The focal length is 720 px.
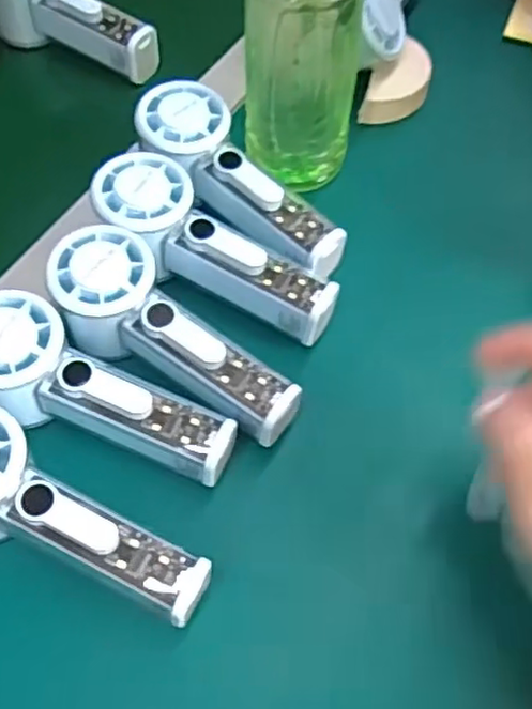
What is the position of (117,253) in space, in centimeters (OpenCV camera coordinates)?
(-7.9, -5.3, 38.5)

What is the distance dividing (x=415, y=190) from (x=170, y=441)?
259 millimetres

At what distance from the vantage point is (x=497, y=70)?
564mm

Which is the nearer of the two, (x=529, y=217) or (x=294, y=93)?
(x=294, y=93)

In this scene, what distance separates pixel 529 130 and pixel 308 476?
309 mm

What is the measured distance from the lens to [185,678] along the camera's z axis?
34.0 centimetres

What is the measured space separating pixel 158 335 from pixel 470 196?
0.248 metres

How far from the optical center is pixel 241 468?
1.261 feet

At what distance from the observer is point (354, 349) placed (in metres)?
0.436

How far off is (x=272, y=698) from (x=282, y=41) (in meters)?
0.345

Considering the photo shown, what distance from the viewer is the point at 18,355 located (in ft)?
1.174

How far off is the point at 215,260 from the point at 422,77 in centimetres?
22.9

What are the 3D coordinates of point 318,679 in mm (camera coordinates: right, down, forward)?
(26, 163, 354)

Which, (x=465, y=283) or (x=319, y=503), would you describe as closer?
(x=319, y=503)

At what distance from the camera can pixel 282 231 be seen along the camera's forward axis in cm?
42.9

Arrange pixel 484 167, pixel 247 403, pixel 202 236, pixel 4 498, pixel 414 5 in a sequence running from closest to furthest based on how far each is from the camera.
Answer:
pixel 4 498 < pixel 247 403 < pixel 202 236 < pixel 484 167 < pixel 414 5

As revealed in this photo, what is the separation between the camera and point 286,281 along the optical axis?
409 mm

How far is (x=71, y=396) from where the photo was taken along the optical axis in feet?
1.187

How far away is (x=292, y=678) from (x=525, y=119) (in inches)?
16.32

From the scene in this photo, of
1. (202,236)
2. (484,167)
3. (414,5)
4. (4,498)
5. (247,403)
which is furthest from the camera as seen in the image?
(414,5)

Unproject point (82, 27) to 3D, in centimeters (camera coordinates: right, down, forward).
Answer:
(-13.8, -24.5, 54.9)

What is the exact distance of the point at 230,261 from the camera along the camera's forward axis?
41.2 cm

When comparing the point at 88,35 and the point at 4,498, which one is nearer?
the point at 4,498
